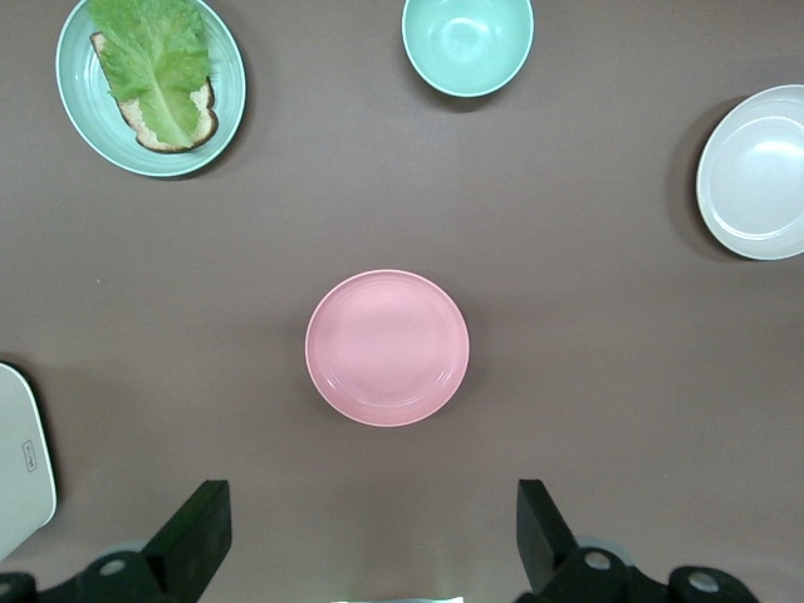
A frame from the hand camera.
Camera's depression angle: 79 degrees
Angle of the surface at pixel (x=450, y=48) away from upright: 86 degrees
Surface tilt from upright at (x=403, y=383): 85 degrees
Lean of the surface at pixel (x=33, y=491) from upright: 1 degree
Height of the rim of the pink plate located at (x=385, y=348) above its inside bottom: 0.020 meters
